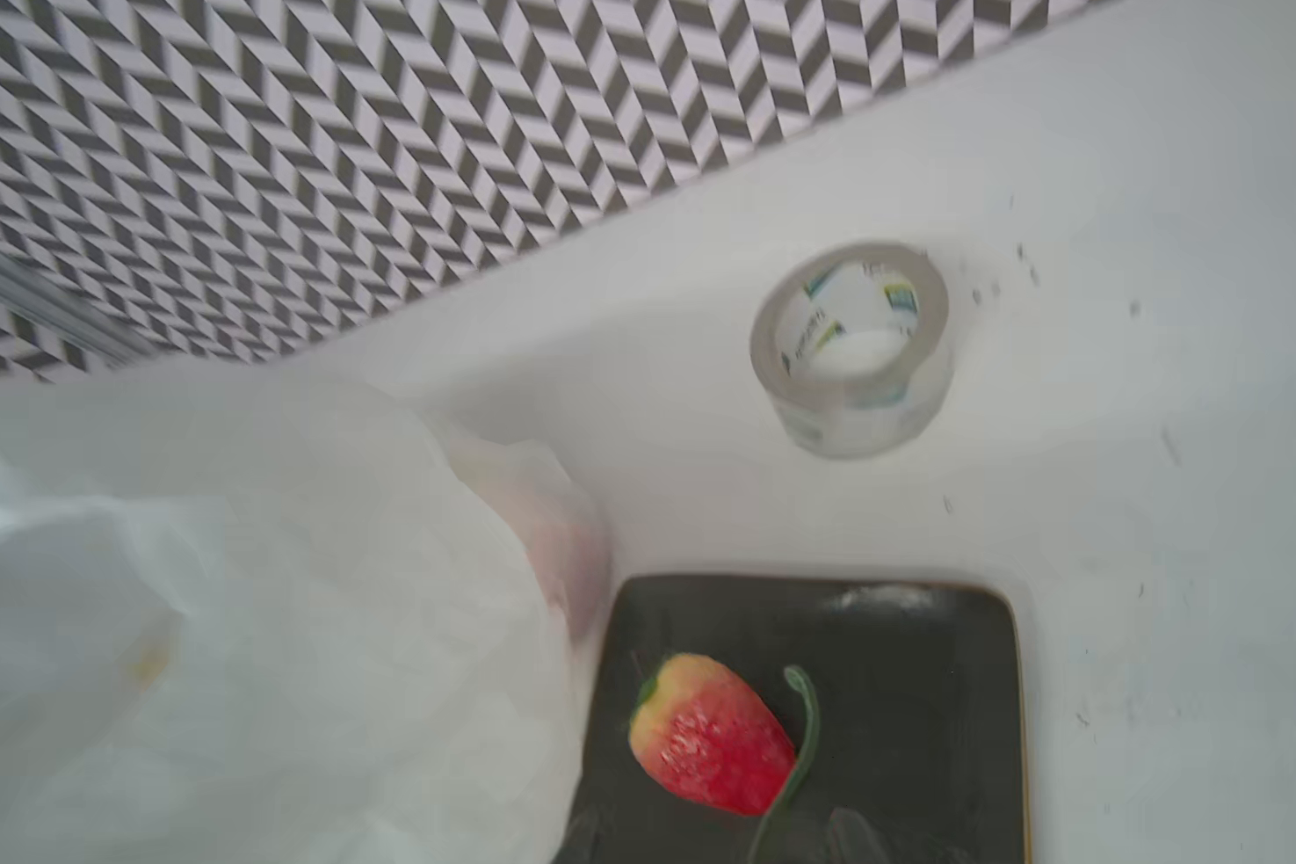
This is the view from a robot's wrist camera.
> With sorted(objs, key=lambda o: o.x), would the dark tray located at x=907, y=650 appear before or after a detection at the image's centre column? Return JSON.
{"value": "after"}
> If you cut the photo in half but wanted to keep the part of the dark tray located at x=907, y=650, which half would you throw away, right or left? Return JSON.
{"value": "left"}
